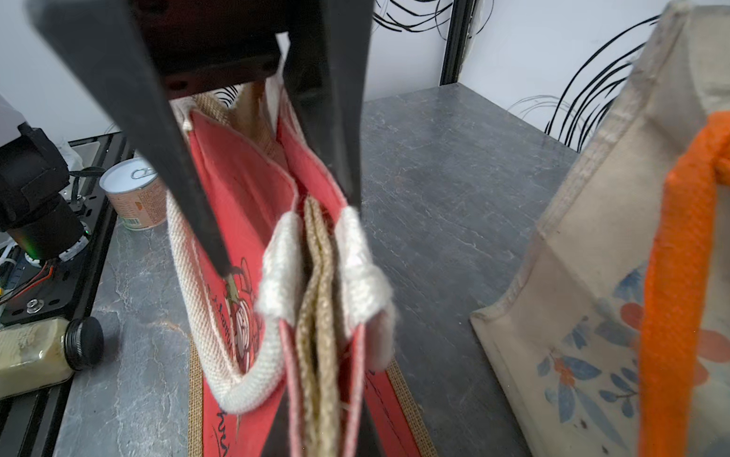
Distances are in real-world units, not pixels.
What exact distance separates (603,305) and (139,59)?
0.259 meters

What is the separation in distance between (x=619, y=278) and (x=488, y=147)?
15.22 inches

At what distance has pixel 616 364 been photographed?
0.216 meters

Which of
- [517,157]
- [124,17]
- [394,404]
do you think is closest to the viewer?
[124,17]

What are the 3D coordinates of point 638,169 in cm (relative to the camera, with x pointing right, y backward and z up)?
(14.1, -18.5, 2.9)

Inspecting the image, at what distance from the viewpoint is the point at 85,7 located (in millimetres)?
61

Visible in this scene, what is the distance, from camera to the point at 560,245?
23.5 centimetres

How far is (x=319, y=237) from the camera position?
3.66 inches

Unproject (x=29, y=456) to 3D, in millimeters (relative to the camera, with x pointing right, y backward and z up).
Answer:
(-269, -225, -171)

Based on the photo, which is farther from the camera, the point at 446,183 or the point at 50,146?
the point at 446,183

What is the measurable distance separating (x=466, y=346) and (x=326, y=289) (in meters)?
0.271

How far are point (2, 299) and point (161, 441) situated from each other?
245 millimetres

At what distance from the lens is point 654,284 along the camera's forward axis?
0.453 feet

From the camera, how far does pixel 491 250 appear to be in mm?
397

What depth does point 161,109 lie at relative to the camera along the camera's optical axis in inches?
2.94

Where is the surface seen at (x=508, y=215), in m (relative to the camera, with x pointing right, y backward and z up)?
(0.182, -0.441, 0.017)

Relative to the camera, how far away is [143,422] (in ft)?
0.807

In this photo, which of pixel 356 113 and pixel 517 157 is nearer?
pixel 356 113

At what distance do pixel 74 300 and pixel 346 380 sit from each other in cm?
39.9

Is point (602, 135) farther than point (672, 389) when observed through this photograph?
Yes

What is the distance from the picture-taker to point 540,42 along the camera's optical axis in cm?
61.2

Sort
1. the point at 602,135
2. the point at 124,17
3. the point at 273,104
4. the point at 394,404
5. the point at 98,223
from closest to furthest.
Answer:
1. the point at 124,17
2. the point at 273,104
3. the point at 602,135
4. the point at 394,404
5. the point at 98,223

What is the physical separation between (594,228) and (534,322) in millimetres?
95
